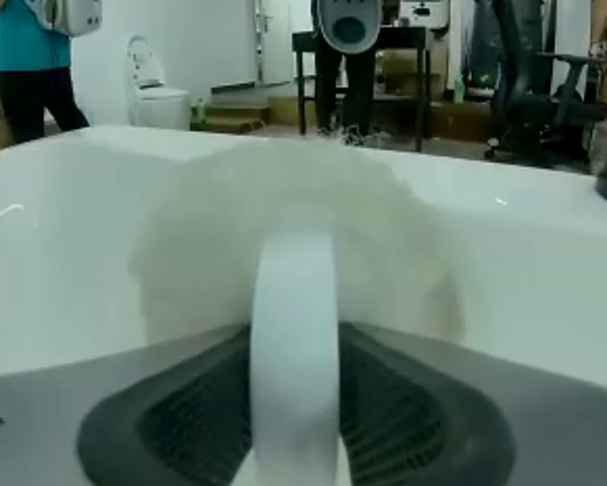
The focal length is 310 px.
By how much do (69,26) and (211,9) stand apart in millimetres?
2536

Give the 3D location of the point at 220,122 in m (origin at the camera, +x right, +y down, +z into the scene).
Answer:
(-0.809, -1.128, 2.820)

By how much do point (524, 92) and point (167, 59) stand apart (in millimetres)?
3185

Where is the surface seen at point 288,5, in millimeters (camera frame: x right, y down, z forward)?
(-247, -3650, 4034)

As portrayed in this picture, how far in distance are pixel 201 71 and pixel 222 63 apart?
0.385 metres

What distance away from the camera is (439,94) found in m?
2.295

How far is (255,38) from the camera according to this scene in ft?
12.461

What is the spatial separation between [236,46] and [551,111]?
3.707 meters

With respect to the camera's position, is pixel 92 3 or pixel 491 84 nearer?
pixel 92 3

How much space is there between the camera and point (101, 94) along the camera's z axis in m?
2.328

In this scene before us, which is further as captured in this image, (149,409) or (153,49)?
(153,49)

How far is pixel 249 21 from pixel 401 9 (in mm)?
2121

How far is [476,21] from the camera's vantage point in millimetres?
2003

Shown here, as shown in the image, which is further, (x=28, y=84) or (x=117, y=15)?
(x=117, y=15)

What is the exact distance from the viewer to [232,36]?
3.434 meters

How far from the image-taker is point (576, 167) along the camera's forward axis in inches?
59.85

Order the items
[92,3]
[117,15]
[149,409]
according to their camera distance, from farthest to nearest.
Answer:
[117,15] > [92,3] > [149,409]

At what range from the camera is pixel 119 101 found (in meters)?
2.507

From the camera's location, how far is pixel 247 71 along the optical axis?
3.897 meters

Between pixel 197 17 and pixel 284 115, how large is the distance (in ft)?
5.342

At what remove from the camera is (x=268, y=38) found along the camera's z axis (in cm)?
392.7

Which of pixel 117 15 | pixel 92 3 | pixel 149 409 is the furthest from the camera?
pixel 117 15

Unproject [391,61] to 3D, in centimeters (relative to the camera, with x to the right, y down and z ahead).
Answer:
(76.5, -153.1, 236.8)
